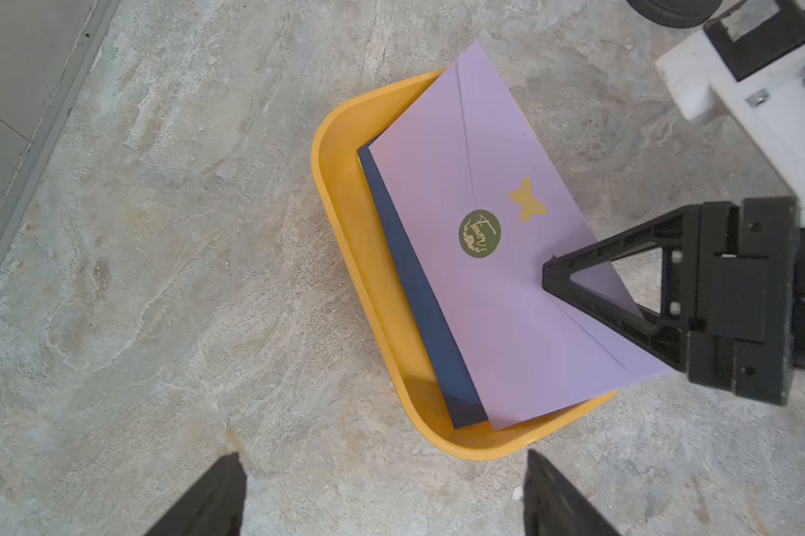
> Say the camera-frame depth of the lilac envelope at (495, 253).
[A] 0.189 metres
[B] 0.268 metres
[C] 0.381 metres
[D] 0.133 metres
[B]
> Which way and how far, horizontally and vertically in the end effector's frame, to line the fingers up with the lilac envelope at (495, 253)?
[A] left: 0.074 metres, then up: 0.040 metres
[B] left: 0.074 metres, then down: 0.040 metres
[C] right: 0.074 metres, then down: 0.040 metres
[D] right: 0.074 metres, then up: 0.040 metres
[C]
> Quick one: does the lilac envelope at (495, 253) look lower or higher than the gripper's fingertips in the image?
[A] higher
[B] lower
[A]
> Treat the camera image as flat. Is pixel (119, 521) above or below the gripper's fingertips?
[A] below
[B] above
[A]
